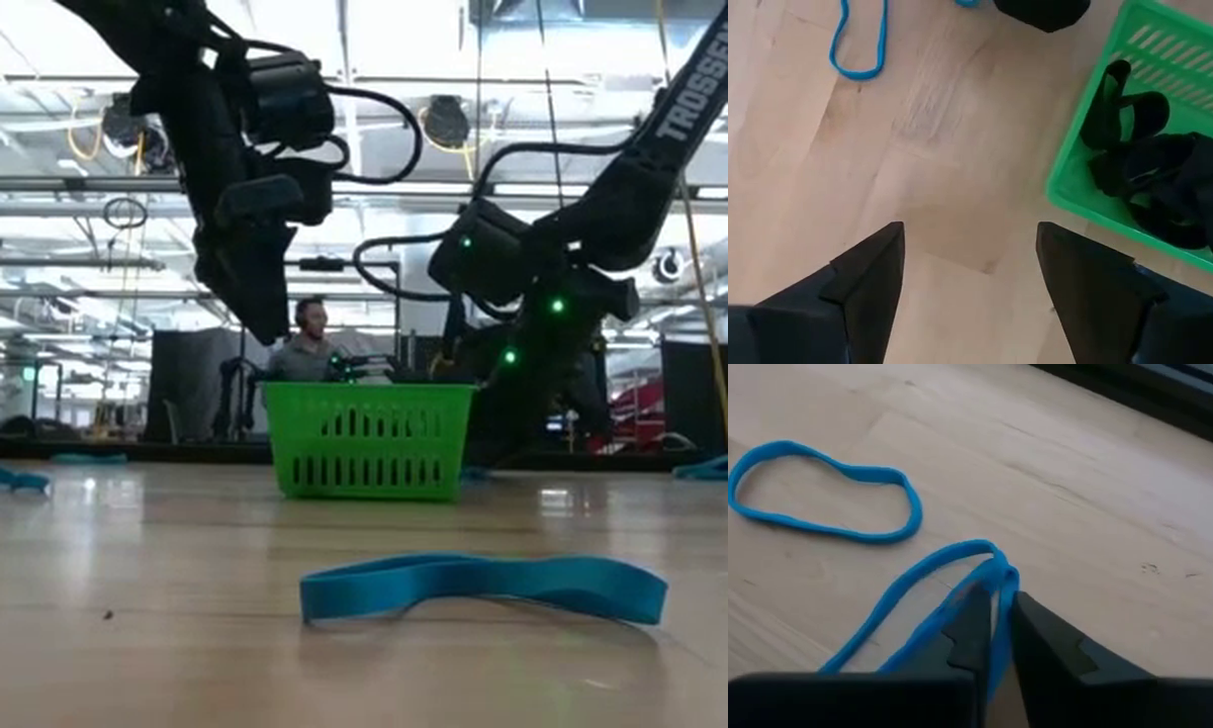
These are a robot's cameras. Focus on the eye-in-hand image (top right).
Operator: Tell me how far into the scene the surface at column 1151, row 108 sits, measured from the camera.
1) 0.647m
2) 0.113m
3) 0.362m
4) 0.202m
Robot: 4)
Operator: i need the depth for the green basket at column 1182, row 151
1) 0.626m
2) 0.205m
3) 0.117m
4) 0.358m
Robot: 2)
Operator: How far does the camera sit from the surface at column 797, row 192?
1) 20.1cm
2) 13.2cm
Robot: 1)
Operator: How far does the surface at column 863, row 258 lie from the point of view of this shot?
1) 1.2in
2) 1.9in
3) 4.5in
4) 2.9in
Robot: 4)
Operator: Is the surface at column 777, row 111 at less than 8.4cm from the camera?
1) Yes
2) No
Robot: 2)
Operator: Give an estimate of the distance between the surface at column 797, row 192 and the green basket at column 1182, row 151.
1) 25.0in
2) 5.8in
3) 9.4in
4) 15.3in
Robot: 3)
